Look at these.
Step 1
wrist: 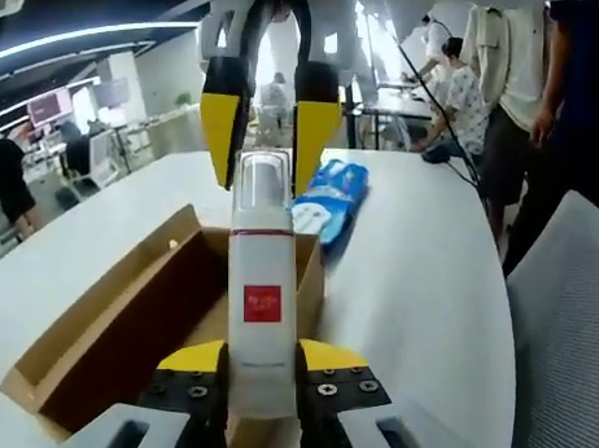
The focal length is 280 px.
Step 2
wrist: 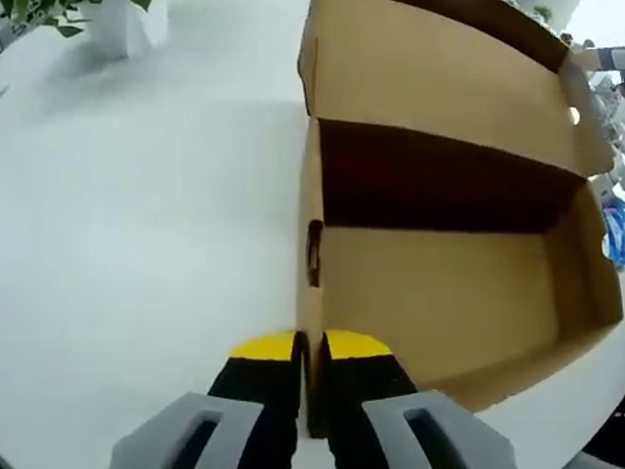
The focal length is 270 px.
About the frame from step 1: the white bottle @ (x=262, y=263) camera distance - 11.6 cm
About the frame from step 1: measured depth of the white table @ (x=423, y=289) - 31.7 cm
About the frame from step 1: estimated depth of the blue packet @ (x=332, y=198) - 47.2 cm
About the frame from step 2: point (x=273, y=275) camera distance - 19.2 cm
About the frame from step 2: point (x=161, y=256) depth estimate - 18.5 cm
